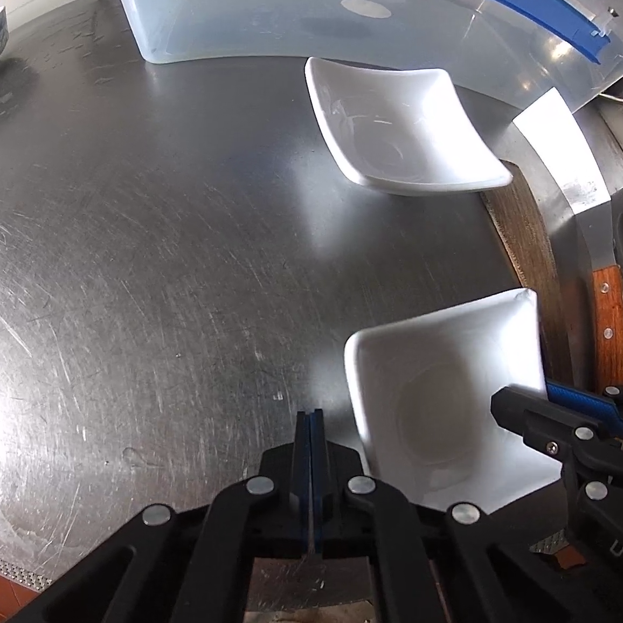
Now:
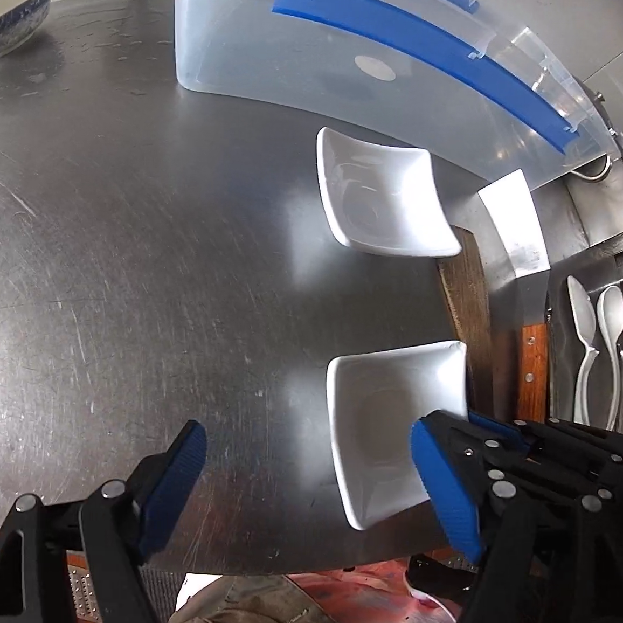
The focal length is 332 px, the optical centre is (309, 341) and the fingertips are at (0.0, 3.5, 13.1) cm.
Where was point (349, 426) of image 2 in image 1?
[387, 421]
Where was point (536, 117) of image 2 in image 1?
[560, 23]
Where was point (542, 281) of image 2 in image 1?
[605, 215]
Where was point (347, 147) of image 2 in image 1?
[346, 77]
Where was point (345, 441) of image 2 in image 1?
[381, 441]
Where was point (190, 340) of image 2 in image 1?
[183, 340]
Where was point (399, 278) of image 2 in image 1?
[442, 226]
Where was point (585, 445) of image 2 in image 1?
out of view
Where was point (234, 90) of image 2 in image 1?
[209, 51]
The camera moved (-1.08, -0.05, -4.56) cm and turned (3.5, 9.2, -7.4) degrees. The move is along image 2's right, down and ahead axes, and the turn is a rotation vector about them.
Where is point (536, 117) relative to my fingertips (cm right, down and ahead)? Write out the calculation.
In image 1: (560, 23)
Lens distortion: too large to triangulate
Estimated depth ≈ 15.9 cm
Right of the camera ≈ 16.8 cm
Down from the camera ≈ -16.5 cm
Offset = (right, down, depth) − fingertips = (16.8, -16.5, 15.9) − (0.0, 3.5, 13.1) = (16.8, -20.0, 2.8) cm
Would closing now pinch that exact spot? no
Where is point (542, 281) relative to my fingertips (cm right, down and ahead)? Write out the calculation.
In image 1: (605, 215)
Lens distortion: too large to triangulate
Estimated depth ≈ 23.6 cm
Right of the camera ≈ 20.5 cm
Down from the camera ≈ -5.2 cm
Offset = (right, down, depth) − fingertips = (20.5, -5.2, 23.6) − (0.0, 3.5, 13.1) = (20.5, -8.7, 10.5) cm
Would closing now pinch that exact spot? no
